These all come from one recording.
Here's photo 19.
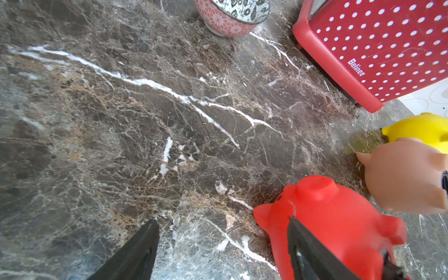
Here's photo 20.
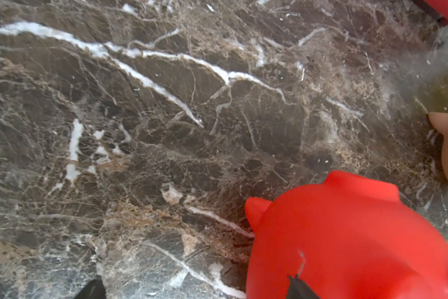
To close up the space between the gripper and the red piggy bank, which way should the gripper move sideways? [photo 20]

Right

